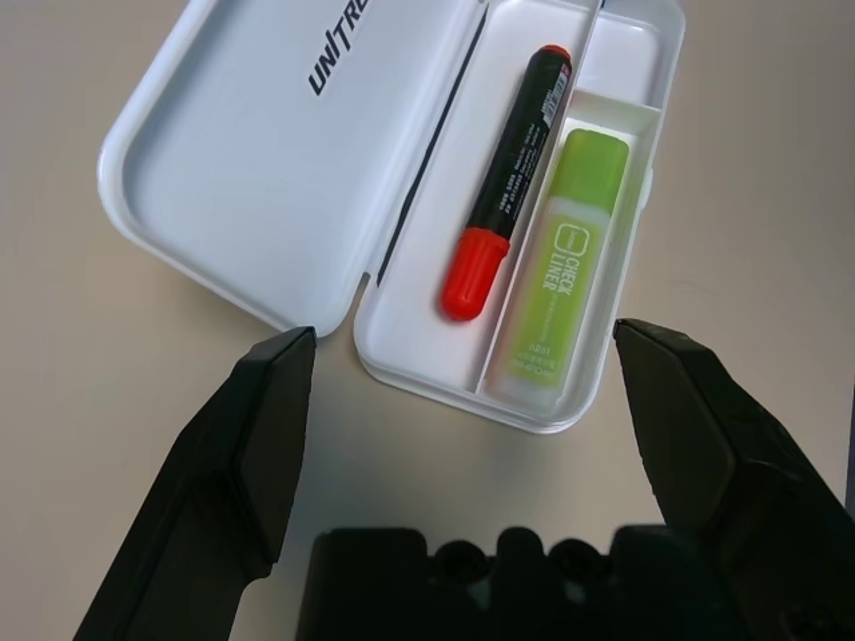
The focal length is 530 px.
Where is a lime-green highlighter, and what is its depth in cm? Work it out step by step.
Location: (529, 366)
Opposite edges: (527, 259), (592, 280)
Apparent size = sqrt((592 - 527)**2 + (280 - 259)**2) = 68 px
Real size ~ 2.5 cm
Depth = focal length * real size / apparent size = 530 * 2.5 / 68 = 19.5 cm
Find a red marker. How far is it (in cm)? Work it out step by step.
Location: (485, 239)
Opposite edges: (486, 175), (527, 191)
Apparent size = sqrt((527 - 486)**2 + (191 - 175)**2) = 44 px
Real size ~ 1.7 cm
Depth = focal length * real size / apparent size = 530 * 1.7 / 44 = 20.5 cm
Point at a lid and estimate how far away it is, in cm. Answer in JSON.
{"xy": [269, 140], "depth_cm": 15.3}
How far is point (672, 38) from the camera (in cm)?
23.7
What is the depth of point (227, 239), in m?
0.15
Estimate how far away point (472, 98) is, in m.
0.22
